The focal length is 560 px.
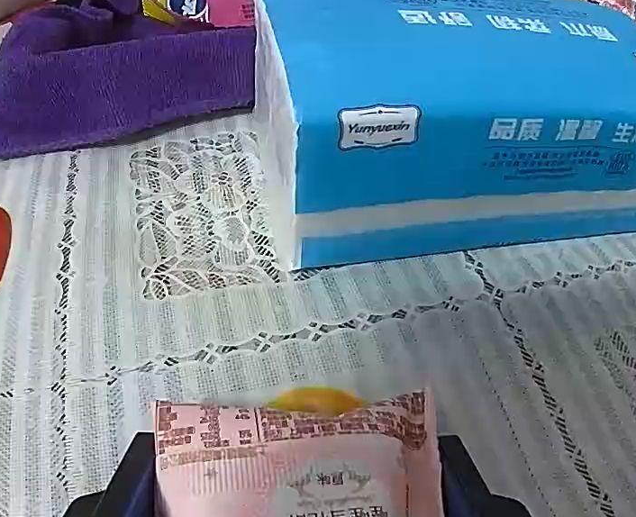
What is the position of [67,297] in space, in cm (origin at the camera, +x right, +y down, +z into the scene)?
(-7.4, 1.1, 15.3)

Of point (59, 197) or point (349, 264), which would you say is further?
point (59, 197)

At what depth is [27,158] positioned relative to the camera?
20.1 cm

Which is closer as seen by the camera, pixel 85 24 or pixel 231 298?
pixel 231 298

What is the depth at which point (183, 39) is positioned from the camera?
191 mm

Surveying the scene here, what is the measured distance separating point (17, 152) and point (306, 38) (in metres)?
0.132

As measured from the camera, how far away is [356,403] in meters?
0.133

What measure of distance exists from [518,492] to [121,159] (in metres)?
0.173

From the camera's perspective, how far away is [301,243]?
0.497 feet

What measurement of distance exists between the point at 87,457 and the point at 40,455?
13mm

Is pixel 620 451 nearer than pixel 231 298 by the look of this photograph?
Yes

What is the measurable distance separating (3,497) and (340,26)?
5.95 inches

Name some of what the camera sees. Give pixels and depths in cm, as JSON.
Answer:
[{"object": "pink snack packet", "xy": [299, 509], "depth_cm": 9.2}, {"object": "purple cloth", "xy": [116, 77], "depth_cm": 18.9}, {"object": "blue tissue pack", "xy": [495, 113], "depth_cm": 12.9}]

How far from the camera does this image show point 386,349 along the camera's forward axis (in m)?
0.144

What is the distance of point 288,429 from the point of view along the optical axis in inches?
4.10

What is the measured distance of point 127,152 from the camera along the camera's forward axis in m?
0.201

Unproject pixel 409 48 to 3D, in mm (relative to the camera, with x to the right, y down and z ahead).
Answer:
(24, -56, 139)

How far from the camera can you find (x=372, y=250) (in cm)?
16.0
